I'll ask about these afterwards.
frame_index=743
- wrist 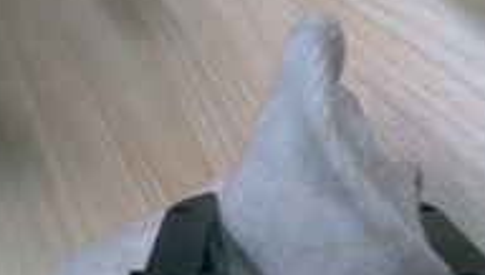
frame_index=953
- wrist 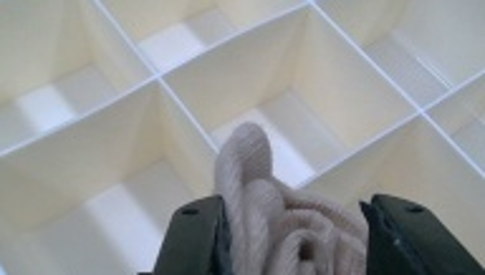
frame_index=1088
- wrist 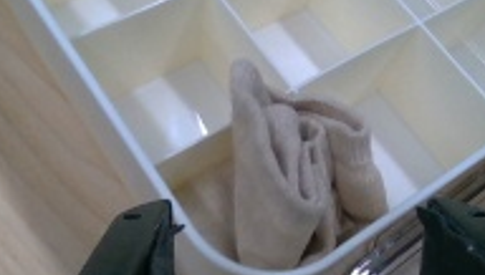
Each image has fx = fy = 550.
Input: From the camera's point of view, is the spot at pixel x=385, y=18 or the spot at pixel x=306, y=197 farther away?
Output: the spot at pixel x=385, y=18
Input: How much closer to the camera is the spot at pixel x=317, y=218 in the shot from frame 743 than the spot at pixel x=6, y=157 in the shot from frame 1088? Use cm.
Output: 14.7 cm
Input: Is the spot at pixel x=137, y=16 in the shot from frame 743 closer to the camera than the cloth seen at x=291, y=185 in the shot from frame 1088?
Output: no
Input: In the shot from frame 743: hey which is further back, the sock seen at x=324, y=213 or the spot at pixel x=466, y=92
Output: the spot at pixel x=466, y=92
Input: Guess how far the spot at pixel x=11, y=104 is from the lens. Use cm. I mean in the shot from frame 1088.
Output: 23.9 cm
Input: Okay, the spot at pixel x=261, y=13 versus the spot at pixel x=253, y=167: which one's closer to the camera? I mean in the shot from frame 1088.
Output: the spot at pixel x=253, y=167
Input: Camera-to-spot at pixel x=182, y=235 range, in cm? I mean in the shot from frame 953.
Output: 8.5 cm
